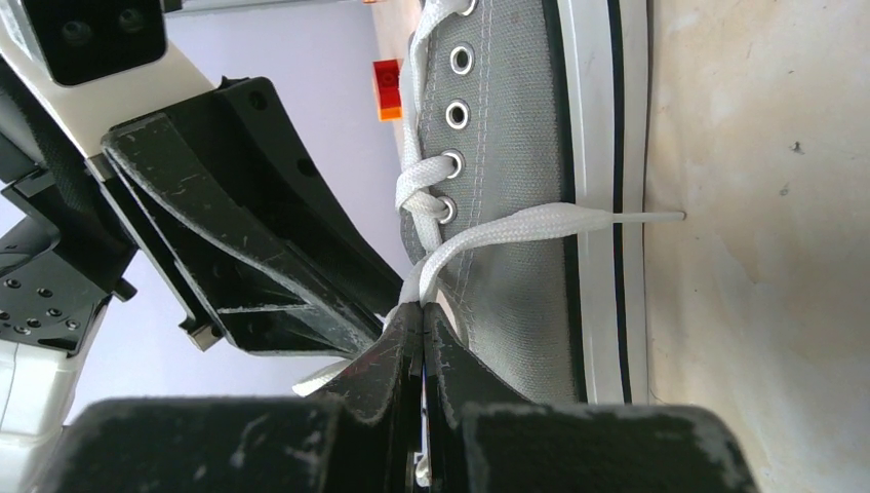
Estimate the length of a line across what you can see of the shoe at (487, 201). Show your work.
Actual span ≈ 7.9 cm
Endpoints: (396, 201), (641, 201)
Span in the image = 641 - 396 = 245 px
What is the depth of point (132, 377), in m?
0.72
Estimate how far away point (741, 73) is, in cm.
9.2
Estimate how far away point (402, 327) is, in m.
0.11
